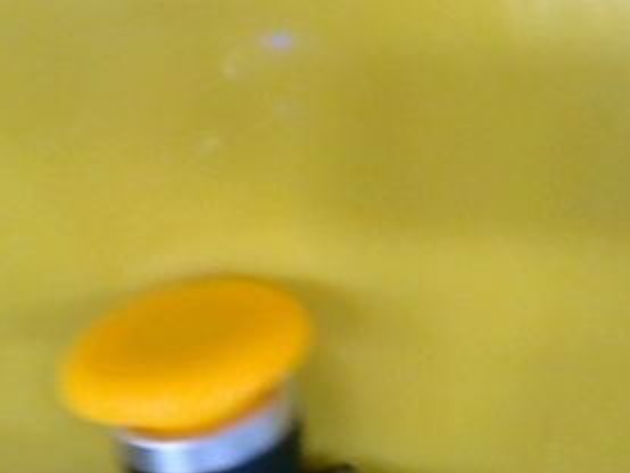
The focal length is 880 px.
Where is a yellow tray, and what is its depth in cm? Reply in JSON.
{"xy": [549, 30], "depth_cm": 14.1}
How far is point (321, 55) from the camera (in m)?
0.144
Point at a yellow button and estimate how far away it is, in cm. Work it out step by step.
Pixel: (185, 360)
Opposite edges: (71, 407), (306, 309)
Span in the image = √((306 - 71)² + (407 - 309)²) = 255 px
Actual span ≈ 3.9 cm
Depth = focal length · actual span / span in the image = 880 · 3.9 / 255 = 13.5 cm
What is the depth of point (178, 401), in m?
0.126
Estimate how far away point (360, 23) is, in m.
0.142
